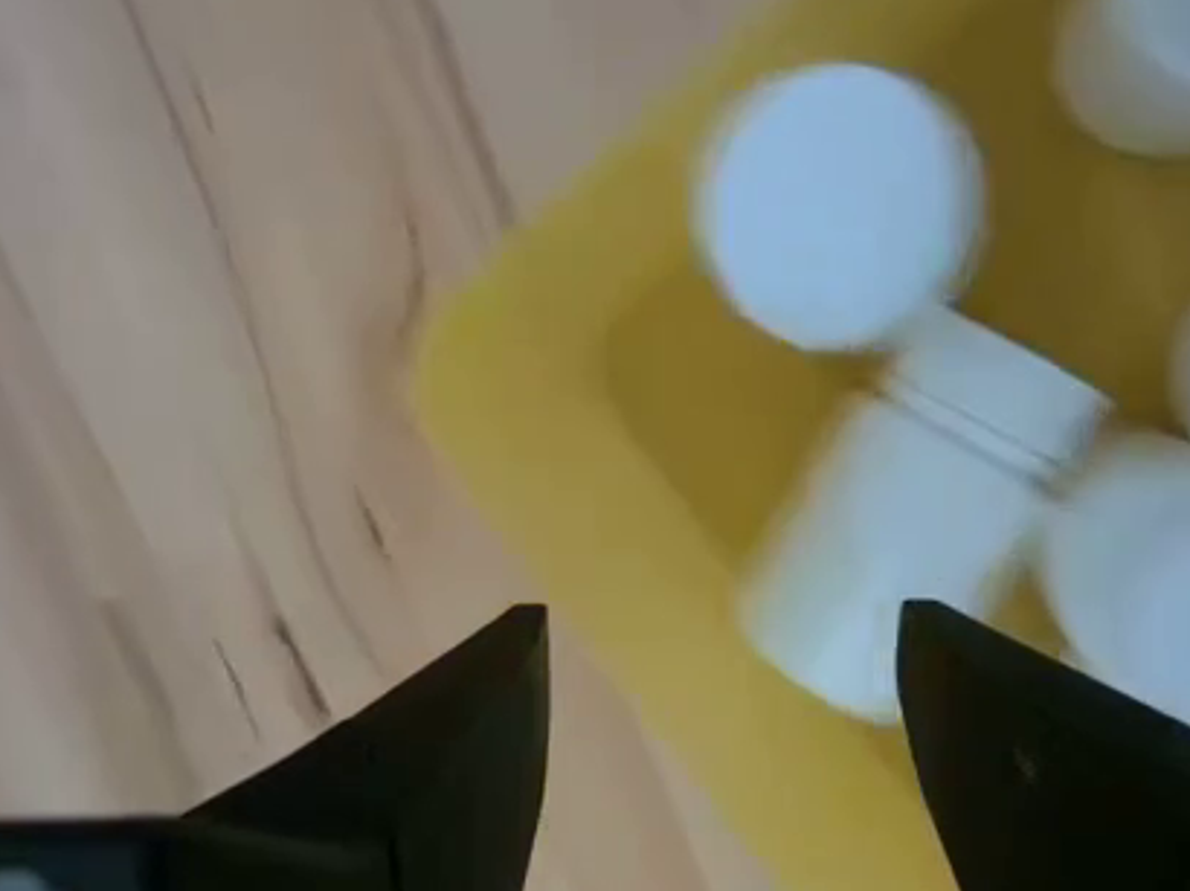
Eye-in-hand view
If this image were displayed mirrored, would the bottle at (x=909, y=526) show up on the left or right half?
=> left
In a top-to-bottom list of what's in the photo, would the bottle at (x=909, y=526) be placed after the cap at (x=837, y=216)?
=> yes
